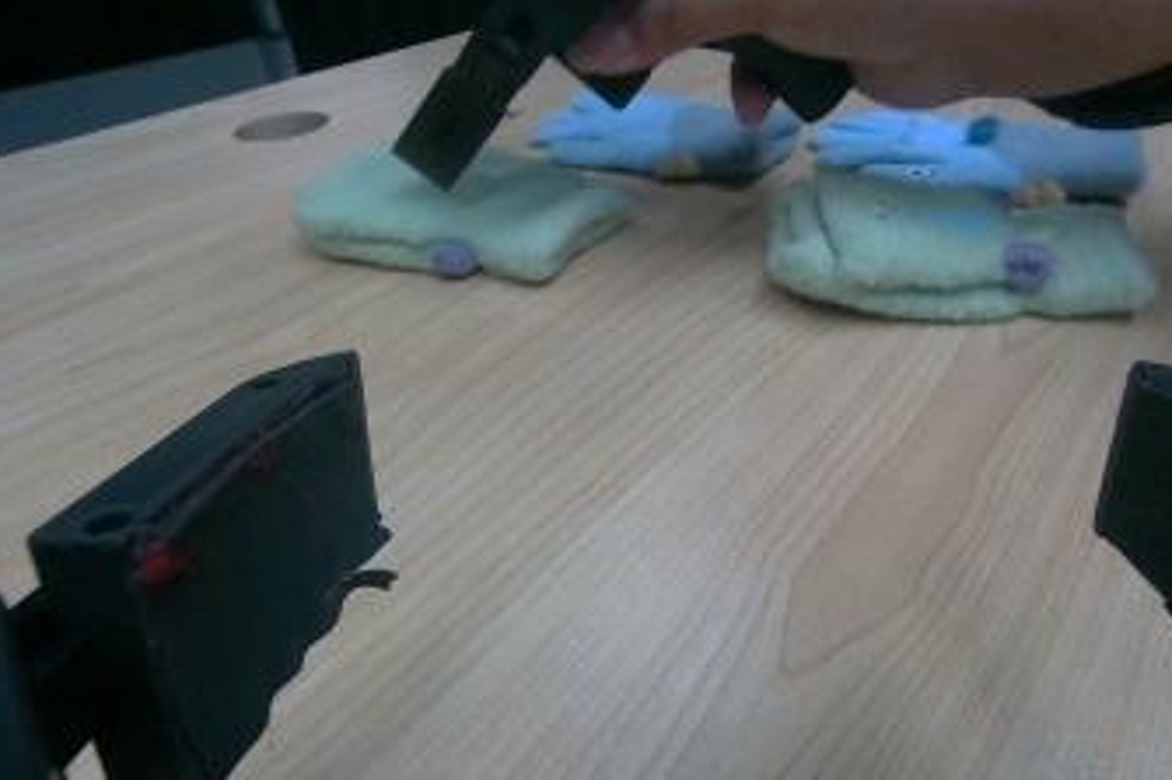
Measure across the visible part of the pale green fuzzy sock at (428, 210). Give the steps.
Physical size ≈ 11.8 cm
Endpoints: (298, 204), (623, 221)
Size in the image = √((623 - 298)² + (221 - 204)²) = 325 px
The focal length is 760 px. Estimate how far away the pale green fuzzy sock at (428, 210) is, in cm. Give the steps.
Depth = focal length · physical size / size in the image = 760 · 11.8 / 325 = 27.6 cm
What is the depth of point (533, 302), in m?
0.25
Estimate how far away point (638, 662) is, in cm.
14.4
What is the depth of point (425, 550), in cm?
16.7
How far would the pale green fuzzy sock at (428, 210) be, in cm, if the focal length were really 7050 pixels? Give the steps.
Depth = focal length · physical size / size in the image = 7050 · 11.8 / 325 = 256.0 cm
